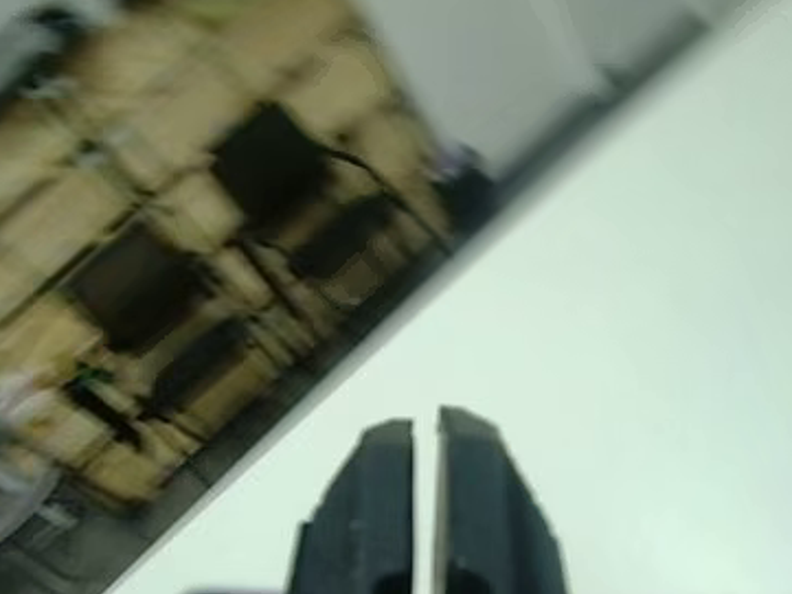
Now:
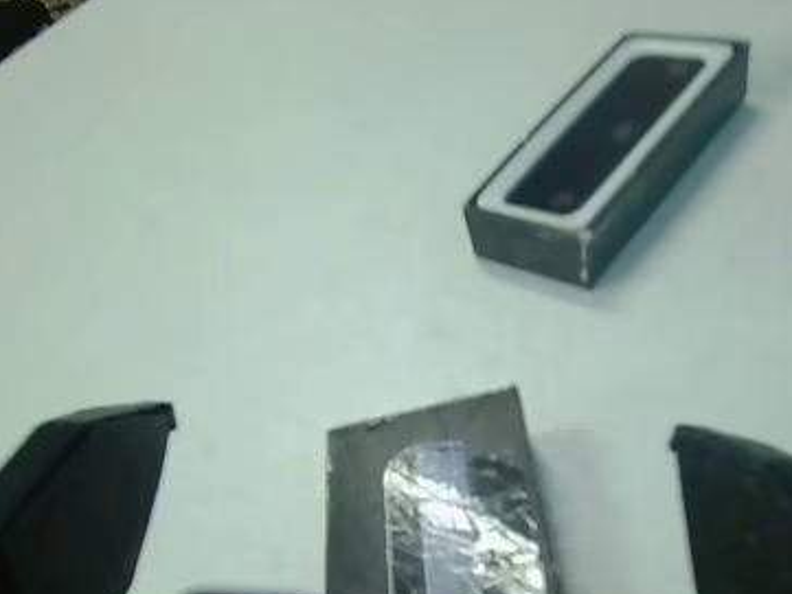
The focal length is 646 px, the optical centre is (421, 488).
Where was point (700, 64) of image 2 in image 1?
out of view
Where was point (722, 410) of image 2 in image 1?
out of view
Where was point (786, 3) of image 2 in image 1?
out of view
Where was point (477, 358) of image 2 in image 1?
out of view
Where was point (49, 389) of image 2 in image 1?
[606, 571]
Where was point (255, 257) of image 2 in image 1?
[789, 458]
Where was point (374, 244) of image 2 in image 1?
out of view
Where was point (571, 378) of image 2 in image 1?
out of view
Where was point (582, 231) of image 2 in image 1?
out of view
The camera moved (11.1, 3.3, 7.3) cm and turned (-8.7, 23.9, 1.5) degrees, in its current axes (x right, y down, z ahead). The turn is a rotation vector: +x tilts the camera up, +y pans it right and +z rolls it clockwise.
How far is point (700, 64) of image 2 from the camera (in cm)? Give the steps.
Match in image 1: out of view, so can't triangulate
Depth ≈ 22.4 cm
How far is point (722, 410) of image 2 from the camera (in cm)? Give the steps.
Match in image 1: out of view, so can't triangulate
Depth ≈ 17.4 cm
